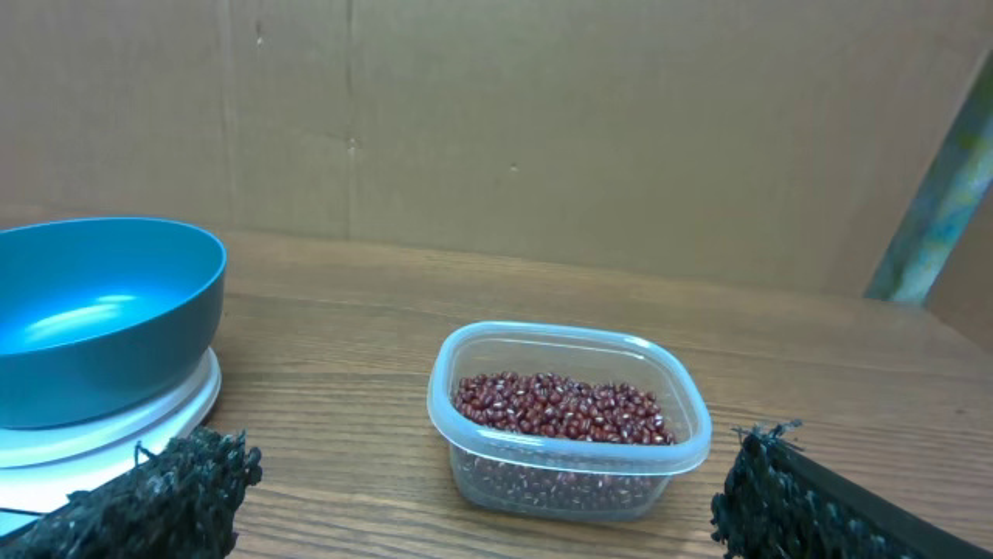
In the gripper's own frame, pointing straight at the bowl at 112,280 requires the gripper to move down.
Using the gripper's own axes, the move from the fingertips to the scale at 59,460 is 23 cm to the left, 13 cm down and 13 cm forward.
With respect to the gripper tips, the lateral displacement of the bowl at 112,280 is 28 cm to the left.
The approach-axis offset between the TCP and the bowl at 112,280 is 25 cm.
